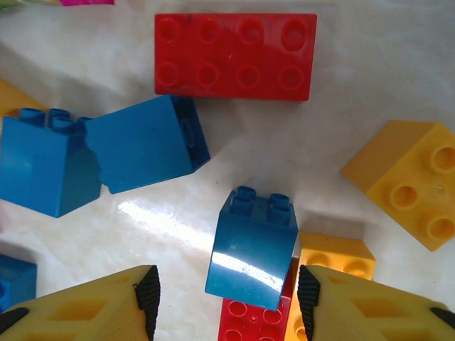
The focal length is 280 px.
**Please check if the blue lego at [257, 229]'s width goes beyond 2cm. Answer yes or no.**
Yes.

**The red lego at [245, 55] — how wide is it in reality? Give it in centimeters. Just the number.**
3.1

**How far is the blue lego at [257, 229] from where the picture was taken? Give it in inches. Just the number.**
4.3

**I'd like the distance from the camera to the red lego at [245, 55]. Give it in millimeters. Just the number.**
108

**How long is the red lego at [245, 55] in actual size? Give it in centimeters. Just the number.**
6.2

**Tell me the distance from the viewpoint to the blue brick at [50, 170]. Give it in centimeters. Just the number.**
11.9

